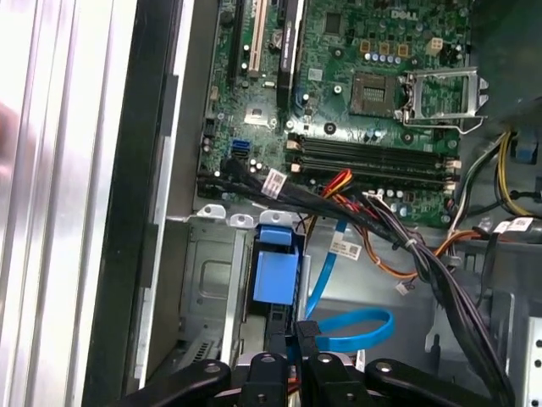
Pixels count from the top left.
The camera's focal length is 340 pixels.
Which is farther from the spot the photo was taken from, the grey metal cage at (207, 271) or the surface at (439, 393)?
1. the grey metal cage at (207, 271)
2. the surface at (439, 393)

1. the grey metal cage at (207, 271)

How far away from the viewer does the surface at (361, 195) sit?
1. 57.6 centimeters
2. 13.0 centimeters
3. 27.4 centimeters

3. 27.4 centimeters

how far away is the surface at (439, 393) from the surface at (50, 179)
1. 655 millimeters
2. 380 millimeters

2. 380 millimeters

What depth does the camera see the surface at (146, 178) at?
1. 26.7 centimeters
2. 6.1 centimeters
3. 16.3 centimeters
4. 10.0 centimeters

3. 16.3 centimeters

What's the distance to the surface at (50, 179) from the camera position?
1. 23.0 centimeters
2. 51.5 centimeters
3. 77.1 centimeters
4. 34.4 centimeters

4. 34.4 centimeters

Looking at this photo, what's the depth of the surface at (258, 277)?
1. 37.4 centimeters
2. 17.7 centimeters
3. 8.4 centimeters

2. 17.7 centimeters

